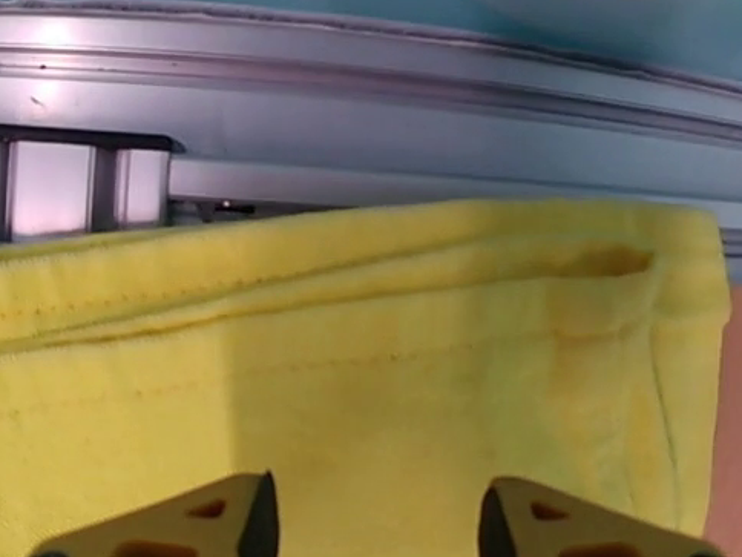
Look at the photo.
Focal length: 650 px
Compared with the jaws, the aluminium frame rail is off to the left.
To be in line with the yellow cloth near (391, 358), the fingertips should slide 0.1 cm left.
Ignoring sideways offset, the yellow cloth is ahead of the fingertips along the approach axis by 4.5 cm.
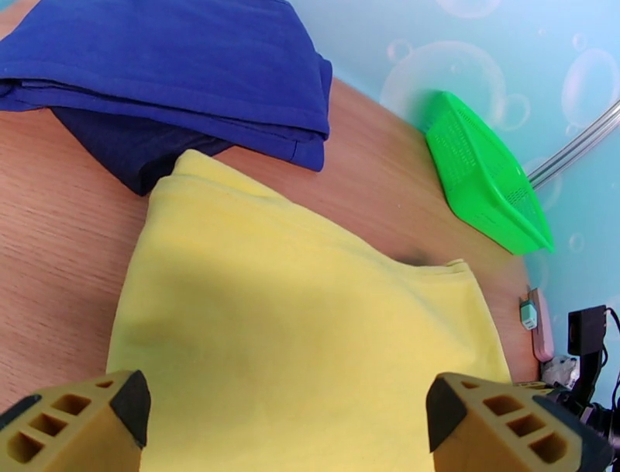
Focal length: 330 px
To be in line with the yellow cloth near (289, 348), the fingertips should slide 0.3 cm left.
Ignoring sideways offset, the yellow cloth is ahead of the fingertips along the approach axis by 8.2 cm.
